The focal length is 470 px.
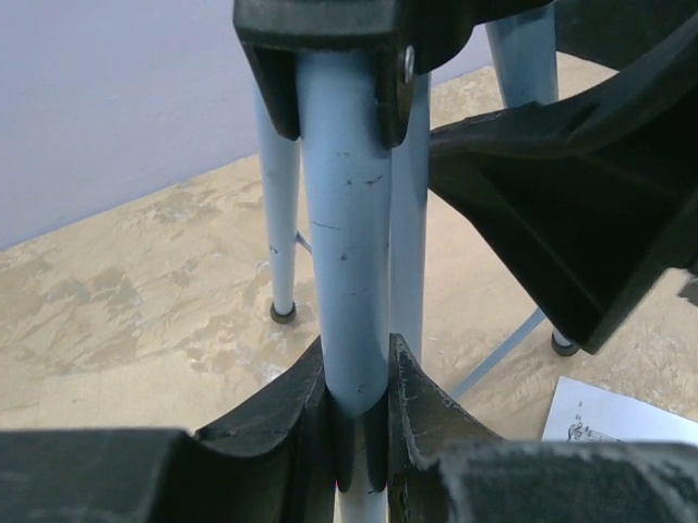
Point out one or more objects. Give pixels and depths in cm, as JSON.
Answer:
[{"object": "stand", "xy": [351, 218], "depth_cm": 7.5}, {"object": "black collar", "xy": [346, 33], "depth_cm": 5.9}]

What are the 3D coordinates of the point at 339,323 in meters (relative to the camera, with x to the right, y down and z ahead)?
(-0.002, 0.011, 0.087)

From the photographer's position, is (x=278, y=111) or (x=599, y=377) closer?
(x=278, y=111)

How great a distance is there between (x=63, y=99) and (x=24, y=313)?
0.18m

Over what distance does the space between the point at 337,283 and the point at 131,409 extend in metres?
0.33

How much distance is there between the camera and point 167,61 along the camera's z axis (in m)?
0.41

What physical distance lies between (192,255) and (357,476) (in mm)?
358

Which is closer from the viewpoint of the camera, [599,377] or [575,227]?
[575,227]

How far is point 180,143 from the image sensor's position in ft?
1.52

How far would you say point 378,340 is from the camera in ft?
0.30

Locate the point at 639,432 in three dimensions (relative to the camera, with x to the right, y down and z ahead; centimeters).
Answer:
(19.1, 11.2, 29.1)

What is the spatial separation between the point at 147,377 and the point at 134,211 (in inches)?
7.09

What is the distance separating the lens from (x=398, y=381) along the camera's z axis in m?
0.10

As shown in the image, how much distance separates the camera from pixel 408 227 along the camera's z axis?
0.12 metres

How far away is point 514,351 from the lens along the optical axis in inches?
13.25

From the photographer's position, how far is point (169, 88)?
16.68 inches

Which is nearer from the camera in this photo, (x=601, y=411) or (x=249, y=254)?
(x=601, y=411)

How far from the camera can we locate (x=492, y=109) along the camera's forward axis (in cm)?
48.5
